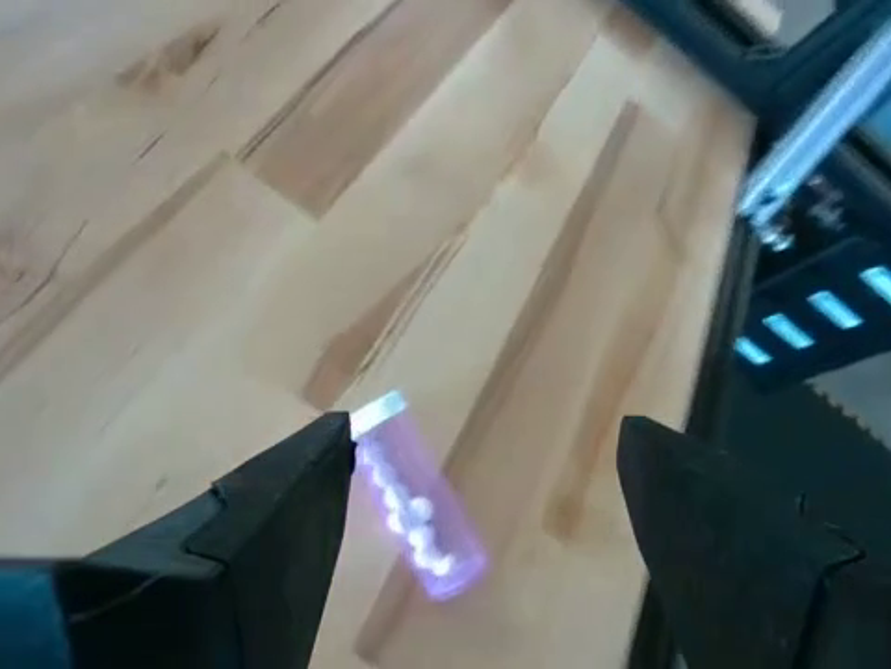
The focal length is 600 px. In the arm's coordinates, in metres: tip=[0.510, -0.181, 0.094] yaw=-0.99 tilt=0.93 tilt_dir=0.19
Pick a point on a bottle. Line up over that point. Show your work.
Bottle: pixel (411, 500)
Where the gripper would land: (334, 531)
Gap right in the image ≈ 0.022 m
Gap up in the image ≈ 0.010 m
Image right, in the arm's axes = (cos(yaw), sin(yaw)) = (cos(-0.99), sin(-0.99)) = (0.549, -0.836)
Image up, in the arm's axes = (-sin(yaw), cos(yaw)) = (0.836, 0.549)
Move = gap right × image right + gap up × image up = 0.022 × (0.549, -0.836) + 0.010 × (0.836, 0.549) = (0.020, -0.013) m
New position = tip + move = (0.510, -0.181) + (0.020, -0.013) = (0.530, -0.194) m
Distance to move = √(0.020² + (-0.013)²) = 0.024 m
Lined up before the move (within 0.02 m)? 0.024 ≥ 0.02, so no
